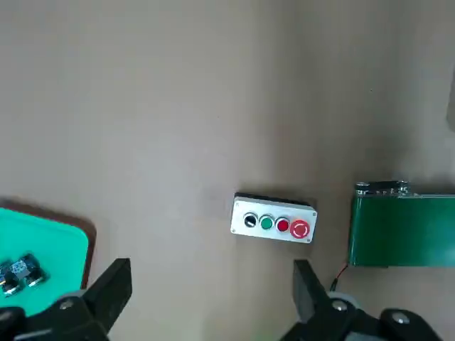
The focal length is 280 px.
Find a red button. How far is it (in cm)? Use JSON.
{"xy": [299, 226], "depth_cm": 54.8}
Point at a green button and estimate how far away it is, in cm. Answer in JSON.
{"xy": [266, 222], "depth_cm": 55.4}
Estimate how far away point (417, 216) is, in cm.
56.2
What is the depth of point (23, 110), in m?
0.588
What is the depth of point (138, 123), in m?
0.593
